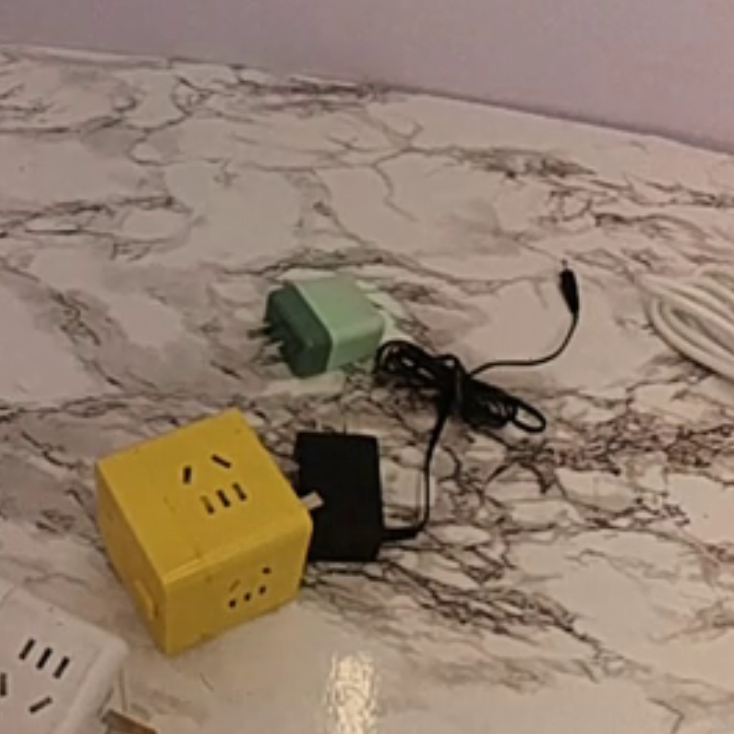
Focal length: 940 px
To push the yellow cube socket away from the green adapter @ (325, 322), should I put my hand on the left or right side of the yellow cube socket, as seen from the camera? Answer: right
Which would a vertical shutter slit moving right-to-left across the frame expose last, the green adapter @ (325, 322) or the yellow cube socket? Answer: the yellow cube socket
